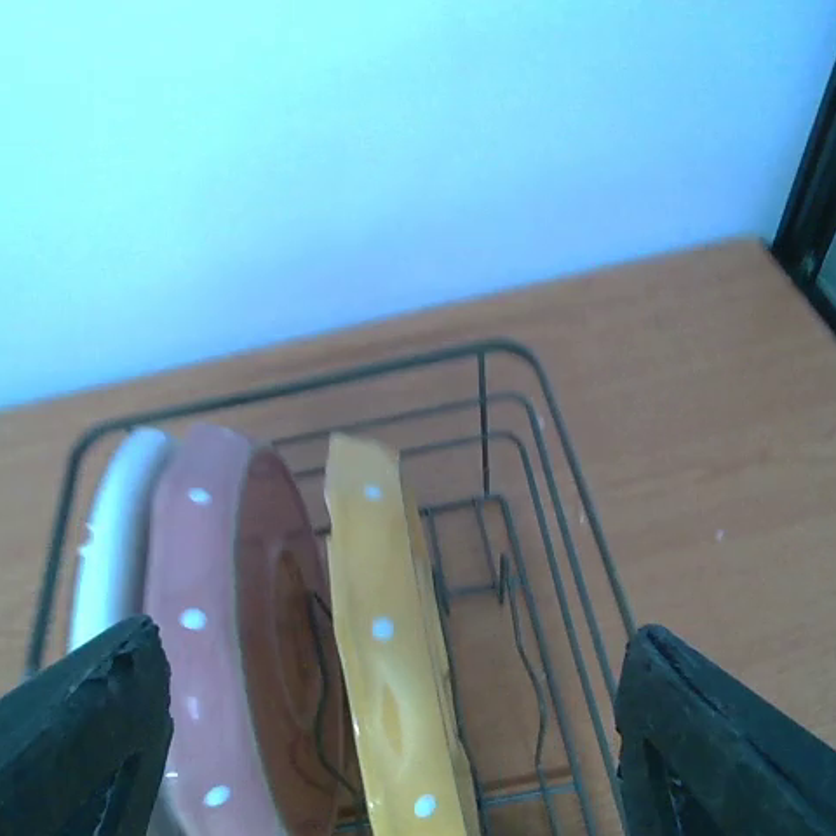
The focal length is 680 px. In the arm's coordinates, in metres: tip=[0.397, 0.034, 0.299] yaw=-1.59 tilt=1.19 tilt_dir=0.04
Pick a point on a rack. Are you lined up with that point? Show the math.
Rack: at (488, 483)
Going straight down, the gripper lands at: (470, 816)
Gap right in the picture ≈ 0.016 m
Gap up in the picture ≈ 0.209 m
Picture right, in the arm's axes = (cos(yaw), sin(yaw)) = (cos(-1.59), sin(-1.59)) = (-0.019, -1.000)
Picture up, in the arm's axes = (-sin(yaw), cos(yaw)) = (1.000, -0.019)
Move = gap right × picture right + gap up × picture up = 0.016 × (-0.019, -1.000) + 0.209 × (1.000, -0.019) = (0.209, -0.020) m
Goal = tip + move = (0.397, 0.034) + (0.209, -0.020) = (0.606, 0.014) m
Length of the move = √(0.209² + (-0.020)²) = 0.210 m
Lined up (within 0.02 m)? 0.210 ≥ 0.02, so no
